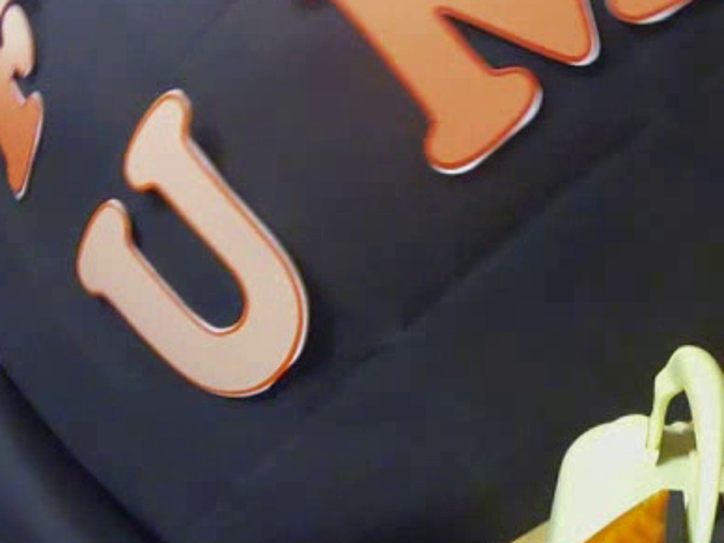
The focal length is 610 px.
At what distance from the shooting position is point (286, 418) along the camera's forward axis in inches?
29.89

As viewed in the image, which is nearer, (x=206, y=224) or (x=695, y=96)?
(x=695, y=96)

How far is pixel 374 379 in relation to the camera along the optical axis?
70.1 cm

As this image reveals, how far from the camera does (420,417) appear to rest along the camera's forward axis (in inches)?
27.20

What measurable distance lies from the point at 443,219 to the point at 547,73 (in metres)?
0.196

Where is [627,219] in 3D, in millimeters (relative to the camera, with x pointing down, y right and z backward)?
(-60, 263, -548)

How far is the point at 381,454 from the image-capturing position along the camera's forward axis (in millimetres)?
725

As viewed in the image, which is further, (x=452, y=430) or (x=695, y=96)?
(x=452, y=430)

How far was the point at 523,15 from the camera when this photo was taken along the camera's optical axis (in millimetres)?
513

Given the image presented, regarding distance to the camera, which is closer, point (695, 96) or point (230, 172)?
point (695, 96)

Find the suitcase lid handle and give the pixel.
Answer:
[691, 405]

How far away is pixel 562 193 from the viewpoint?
0.564 metres

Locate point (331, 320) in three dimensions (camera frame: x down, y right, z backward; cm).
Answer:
(6.1, -3.8, -69.5)

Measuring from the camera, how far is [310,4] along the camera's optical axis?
592 millimetres

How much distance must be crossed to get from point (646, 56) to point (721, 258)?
9.83 inches

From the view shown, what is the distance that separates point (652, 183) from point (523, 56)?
0.195 meters

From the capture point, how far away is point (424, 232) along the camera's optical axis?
24.59 inches

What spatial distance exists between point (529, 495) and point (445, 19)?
2.024 ft
